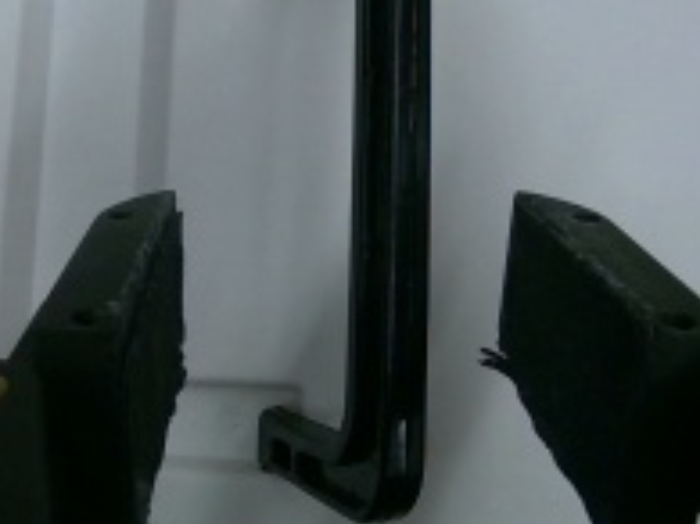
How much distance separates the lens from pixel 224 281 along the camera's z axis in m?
0.150

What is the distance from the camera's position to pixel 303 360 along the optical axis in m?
0.148

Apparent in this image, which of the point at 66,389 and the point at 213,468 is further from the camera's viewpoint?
the point at 213,468

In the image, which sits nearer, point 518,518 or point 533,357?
point 533,357

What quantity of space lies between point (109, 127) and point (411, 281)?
82 mm

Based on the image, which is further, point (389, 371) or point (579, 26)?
point (579, 26)

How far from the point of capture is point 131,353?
76 millimetres

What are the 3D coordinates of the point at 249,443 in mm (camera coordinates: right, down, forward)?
(-19, 34, 148)

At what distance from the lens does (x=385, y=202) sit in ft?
0.354

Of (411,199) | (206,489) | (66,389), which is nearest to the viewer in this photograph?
(66,389)

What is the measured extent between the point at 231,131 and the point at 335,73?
24 mm

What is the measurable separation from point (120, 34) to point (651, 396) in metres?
0.124

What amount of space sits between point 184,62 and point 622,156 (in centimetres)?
8.8

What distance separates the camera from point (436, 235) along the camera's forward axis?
0.153 metres

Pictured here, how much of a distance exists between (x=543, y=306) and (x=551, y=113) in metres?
0.070

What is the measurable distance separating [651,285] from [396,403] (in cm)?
3.9

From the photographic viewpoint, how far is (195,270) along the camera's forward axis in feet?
0.494

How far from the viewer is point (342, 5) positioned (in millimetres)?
154

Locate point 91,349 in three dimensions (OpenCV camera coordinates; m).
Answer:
(-0.024, 0.008, 0.072)

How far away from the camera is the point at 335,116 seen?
0.499 ft

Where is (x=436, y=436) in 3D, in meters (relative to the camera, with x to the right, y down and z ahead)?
(0.015, 0.032, 0.150)

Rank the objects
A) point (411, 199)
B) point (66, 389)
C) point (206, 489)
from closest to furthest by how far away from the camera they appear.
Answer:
point (66, 389) < point (411, 199) < point (206, 489)

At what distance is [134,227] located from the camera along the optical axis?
0.093m
